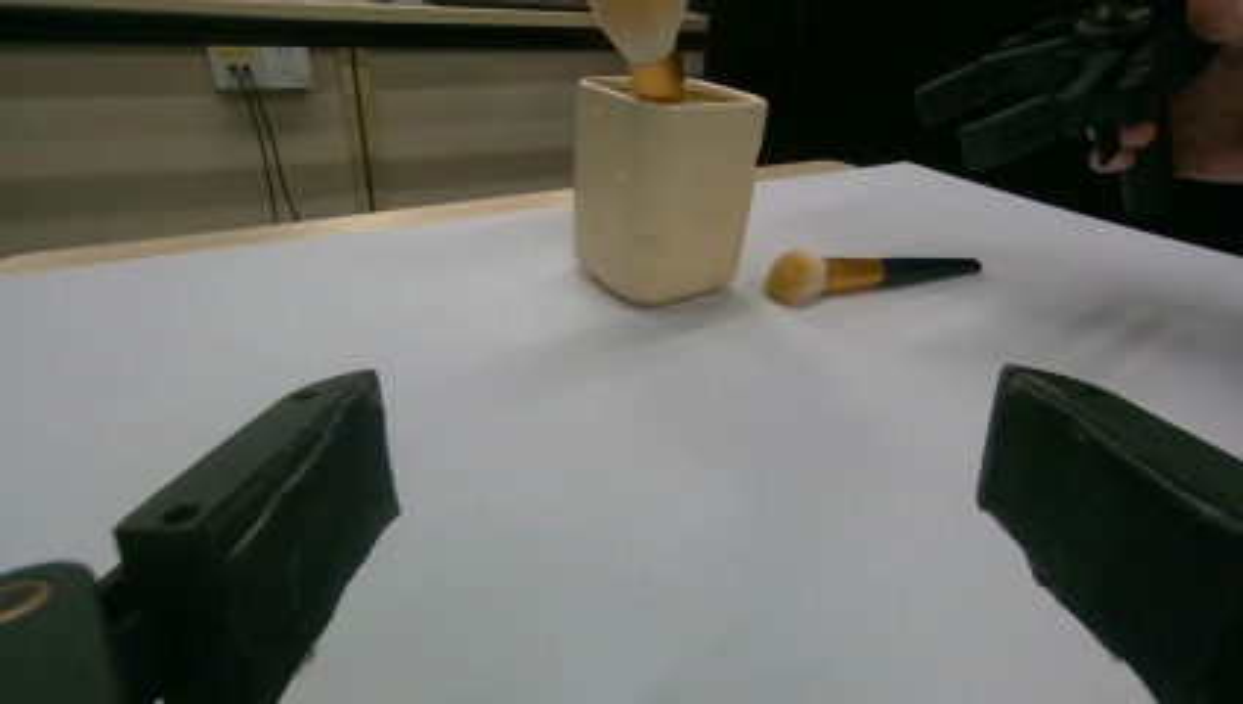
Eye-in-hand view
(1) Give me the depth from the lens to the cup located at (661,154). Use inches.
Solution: roughly 12.1 in
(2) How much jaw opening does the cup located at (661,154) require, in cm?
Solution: roughly 9.7 cm
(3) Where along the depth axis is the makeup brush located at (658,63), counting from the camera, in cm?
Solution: roughly 28.5 cm
